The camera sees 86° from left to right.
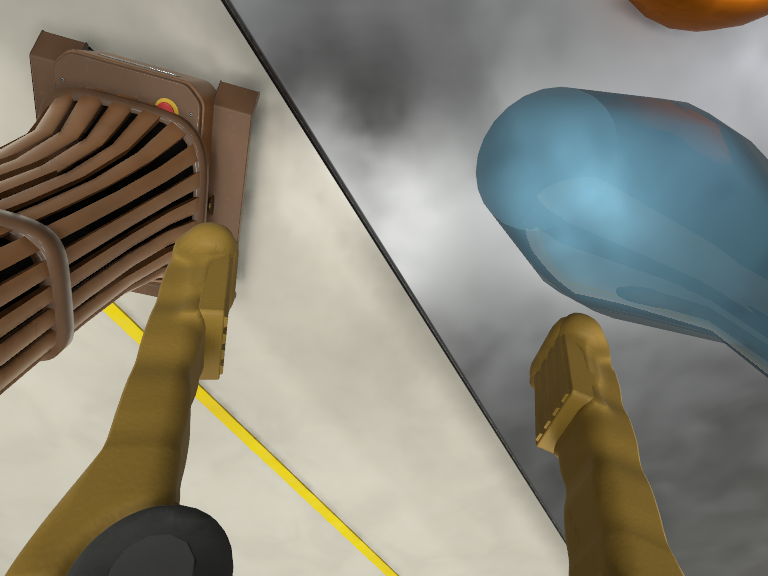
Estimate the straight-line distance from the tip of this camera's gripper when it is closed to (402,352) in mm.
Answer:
1286

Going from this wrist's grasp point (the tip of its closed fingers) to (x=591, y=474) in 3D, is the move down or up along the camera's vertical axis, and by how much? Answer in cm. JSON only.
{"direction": "down", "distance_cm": 3.3}

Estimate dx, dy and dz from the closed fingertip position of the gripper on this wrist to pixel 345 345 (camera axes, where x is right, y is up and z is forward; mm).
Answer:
(-133, -188, 1250)

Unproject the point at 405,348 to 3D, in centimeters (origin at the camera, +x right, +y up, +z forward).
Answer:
(7.3, -20.5, 139.5)

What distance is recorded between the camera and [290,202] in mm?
1149

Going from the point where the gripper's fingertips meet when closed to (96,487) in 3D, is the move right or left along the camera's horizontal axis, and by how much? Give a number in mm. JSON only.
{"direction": "left", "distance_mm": 43}

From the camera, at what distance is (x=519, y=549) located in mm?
1971

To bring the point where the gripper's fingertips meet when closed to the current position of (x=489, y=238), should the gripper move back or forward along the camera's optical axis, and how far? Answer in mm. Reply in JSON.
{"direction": "forward", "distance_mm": 108}

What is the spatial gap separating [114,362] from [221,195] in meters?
0.817

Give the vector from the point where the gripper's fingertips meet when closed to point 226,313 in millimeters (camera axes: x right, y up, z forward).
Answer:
(-40, 0, -40)

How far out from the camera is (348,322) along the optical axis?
134.2 centimetres

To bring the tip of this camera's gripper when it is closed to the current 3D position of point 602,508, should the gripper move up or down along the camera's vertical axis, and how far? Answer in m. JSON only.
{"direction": "down", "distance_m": 0.036}

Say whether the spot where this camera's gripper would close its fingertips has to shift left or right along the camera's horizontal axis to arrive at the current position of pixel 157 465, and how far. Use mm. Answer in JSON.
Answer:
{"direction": "left", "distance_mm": 37}

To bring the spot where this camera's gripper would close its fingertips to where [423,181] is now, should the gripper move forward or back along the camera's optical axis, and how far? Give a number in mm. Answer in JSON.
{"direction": "forward", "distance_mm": 91}

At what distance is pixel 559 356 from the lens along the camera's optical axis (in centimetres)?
12.0

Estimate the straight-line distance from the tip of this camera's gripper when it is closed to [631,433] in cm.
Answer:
7.3

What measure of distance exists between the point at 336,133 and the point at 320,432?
1521 mm

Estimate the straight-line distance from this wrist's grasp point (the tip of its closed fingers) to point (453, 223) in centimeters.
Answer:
11.8

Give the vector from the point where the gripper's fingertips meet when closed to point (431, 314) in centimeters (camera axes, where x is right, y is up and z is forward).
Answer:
(2.7, -1.2, 13.2)

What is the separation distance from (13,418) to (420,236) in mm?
1962
